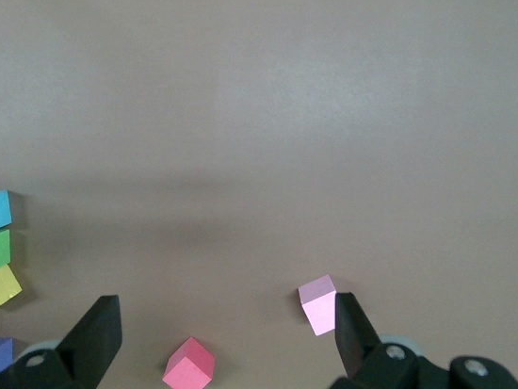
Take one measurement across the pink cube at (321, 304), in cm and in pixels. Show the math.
True size ≈ 8.3 cm
Endpoints: (312, 281), (332, 330)
Apparent size = √((332 − 312)² + (330 − 281)²) = 53 px
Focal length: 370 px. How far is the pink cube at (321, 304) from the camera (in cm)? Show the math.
Distance from the camera = focal length × true size ÷ apparent size = 370 × 8.3 ÷ 53 = 57.9 cm
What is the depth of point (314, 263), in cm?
64.0
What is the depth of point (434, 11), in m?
0.60
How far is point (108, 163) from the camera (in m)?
0.63
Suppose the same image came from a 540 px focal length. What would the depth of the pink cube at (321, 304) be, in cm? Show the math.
Distance from the camera = focal length × true size ÷ apparent size = 540 × 8.3 ÷ 53 = 84.6 cm
